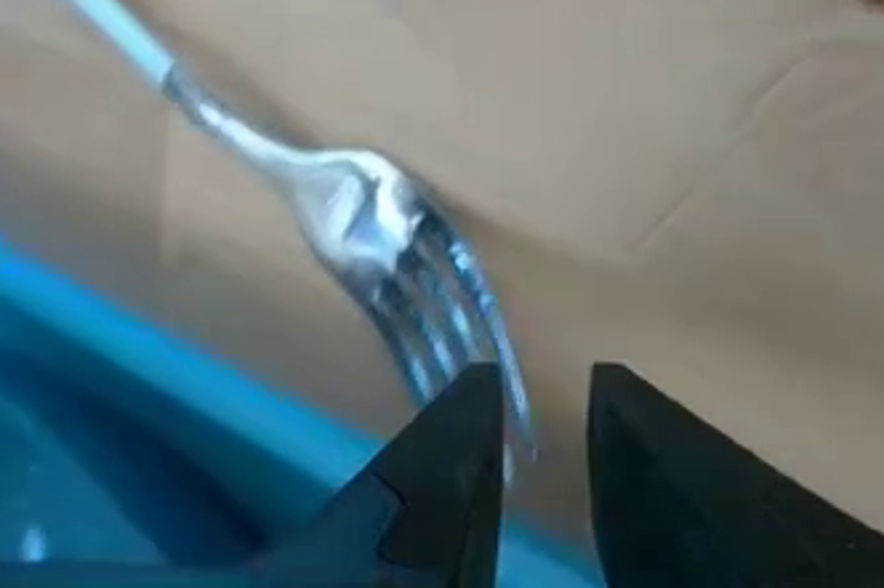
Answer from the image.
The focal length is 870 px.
[request] Which side would I find the fork at <387, 243> on relative to my fingers, left or right?
[reply] left
[request] How far past the fingertips, in the pointing direction, is the fork at <387, 243> in cm? A rough figure will do. Just the number.
[reply] 4
